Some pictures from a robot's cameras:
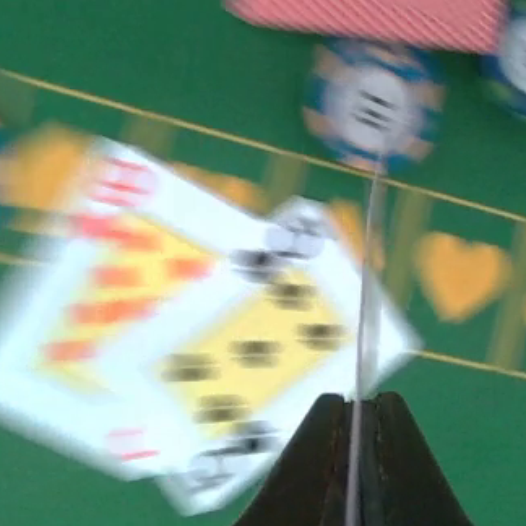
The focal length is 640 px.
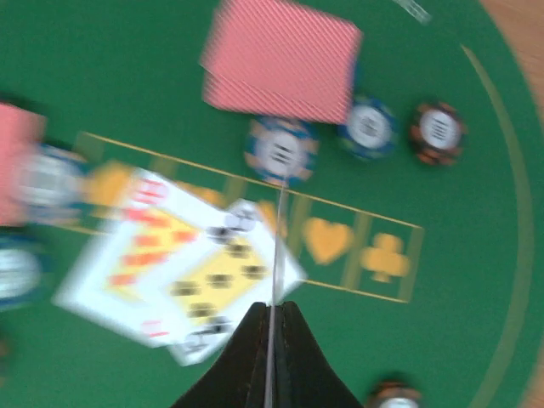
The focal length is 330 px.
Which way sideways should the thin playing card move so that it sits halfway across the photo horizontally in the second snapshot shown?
right
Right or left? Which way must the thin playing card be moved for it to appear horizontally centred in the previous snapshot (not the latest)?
right
